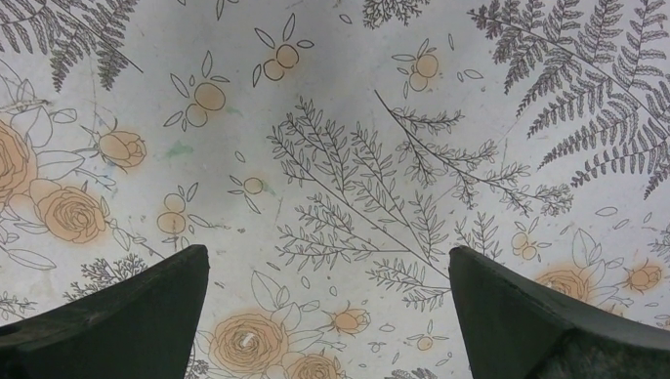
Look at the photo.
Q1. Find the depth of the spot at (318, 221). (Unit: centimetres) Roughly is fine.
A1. 20 centimetres

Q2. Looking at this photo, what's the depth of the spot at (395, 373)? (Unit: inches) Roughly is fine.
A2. 10 inches

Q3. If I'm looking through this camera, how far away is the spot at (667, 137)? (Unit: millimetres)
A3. 217 millimetres

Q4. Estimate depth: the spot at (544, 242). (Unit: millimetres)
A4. 227 millimetres

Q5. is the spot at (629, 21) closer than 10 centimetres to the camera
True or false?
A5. False

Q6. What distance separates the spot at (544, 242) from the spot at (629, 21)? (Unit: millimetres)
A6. 112 millimetres

